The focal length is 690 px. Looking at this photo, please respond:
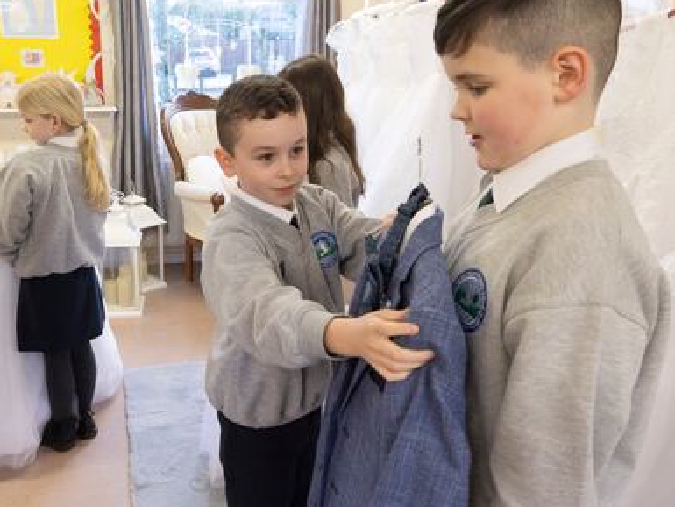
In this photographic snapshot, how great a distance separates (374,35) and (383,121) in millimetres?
399

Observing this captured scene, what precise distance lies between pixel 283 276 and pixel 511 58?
1.76 ft

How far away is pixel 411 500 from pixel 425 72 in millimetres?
2320

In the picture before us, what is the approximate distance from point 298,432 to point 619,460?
59 cm

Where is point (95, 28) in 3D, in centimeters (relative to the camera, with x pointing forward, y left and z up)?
(459, 161, 149)

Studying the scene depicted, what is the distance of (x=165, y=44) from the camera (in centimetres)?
494

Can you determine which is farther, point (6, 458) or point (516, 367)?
point (6, 458)

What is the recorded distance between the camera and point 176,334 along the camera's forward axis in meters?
3.81

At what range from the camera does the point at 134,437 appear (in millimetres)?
2685

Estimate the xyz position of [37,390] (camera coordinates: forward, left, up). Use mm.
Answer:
(2545, 1129, -515)

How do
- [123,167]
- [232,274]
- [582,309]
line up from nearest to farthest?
1. [582,309]
2. [232,274]
3. [123,167]

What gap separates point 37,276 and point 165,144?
260 centimetres

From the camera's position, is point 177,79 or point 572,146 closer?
point 572,146

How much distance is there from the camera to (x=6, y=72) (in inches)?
172

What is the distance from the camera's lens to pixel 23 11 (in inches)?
173

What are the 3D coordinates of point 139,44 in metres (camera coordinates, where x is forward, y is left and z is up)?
(4.58, 1.31, 1.37)

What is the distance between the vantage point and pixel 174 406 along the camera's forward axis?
9.70 feet

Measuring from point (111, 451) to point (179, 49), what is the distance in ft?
10.7

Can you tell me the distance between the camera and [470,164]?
270cm

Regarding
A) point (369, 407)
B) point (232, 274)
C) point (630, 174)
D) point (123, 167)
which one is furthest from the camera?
point (123, 167)

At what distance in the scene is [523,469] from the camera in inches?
29.8

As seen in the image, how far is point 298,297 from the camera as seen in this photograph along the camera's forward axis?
986 mm
